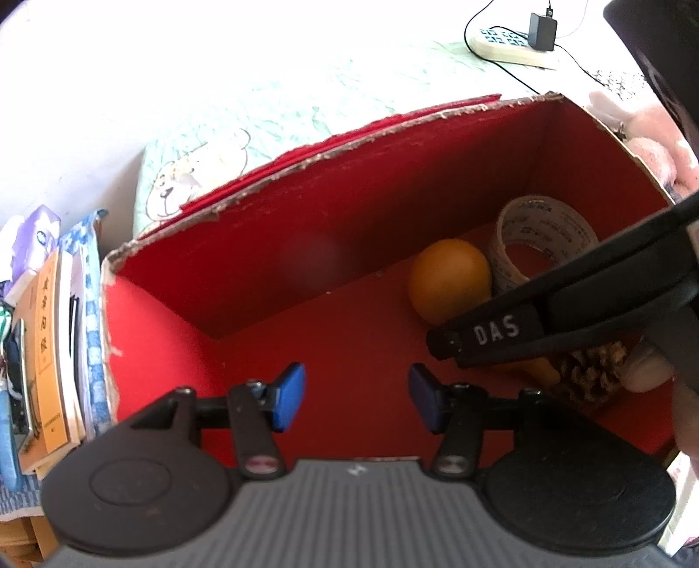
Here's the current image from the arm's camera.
What's the camera depth reading for point 172,145, in cm? Roughly is fine.
Answer:
36
Of the pale patterned cloth at 305,101 and the red cardboard box at 393,184, which one is farther from the camera?
Answer:
pale patterned cloth
Tell me which of point 282,75 and point 380,180 sits nearer to the lens.
Answer:
point 380,180
Give me the depth of the orange gourd-shaped toy at 450,279. (in cm) Roughly is fine.
Answer:
18
Camera distance of the pine cone at 589,375, in cm? Roughly is fine.
Answer:
15
Give me the depth of point 240,173. (in cm) Roughly is fine.
Answer:
31
